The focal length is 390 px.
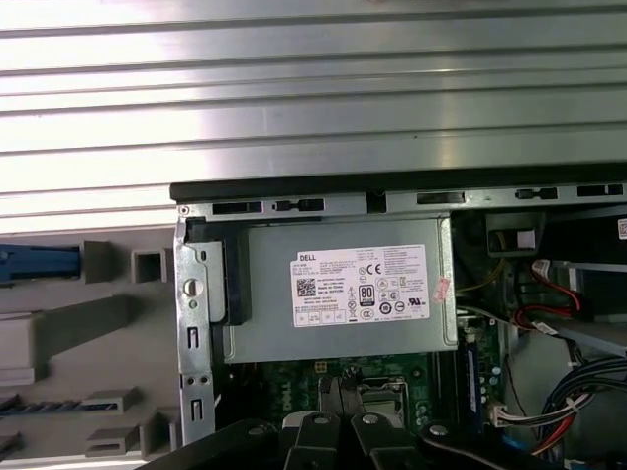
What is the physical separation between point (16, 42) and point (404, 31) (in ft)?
1.253

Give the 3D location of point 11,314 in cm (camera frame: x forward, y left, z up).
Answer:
(36.0, 28.1, -7.4)

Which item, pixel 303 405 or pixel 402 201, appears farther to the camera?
pixel 303 405

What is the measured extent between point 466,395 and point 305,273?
22.3cm

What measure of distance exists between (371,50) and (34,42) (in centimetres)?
33.2

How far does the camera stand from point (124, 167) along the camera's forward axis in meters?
0.380

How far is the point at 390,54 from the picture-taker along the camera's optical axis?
0.390 m

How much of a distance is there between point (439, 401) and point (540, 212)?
21.1 cm

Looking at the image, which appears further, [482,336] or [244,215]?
[482,336]

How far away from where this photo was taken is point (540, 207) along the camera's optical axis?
0.220 m

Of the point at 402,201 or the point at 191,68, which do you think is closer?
the point at 402,201

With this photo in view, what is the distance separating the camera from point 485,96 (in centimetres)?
39.0

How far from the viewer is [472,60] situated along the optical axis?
1.284 ft

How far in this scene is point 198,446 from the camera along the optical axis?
95mm

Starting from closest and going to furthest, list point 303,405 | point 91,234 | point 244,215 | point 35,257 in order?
point 244,215 → point 35,257 → point 303,405 → point 91,234

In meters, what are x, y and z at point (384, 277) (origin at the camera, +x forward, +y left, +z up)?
(0.222, -0.040, -0.024)

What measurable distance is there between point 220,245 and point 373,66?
0.892 feet

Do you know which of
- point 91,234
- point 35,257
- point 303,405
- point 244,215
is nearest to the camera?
point 244,215

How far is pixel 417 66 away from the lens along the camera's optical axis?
39.0 centimetres

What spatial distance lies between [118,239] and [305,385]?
0.734ft

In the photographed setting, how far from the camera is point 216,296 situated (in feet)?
0.683

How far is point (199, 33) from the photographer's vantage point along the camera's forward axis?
38.6 cm

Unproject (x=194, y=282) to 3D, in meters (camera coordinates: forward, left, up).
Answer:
(0.208, 0.063, -0.025)
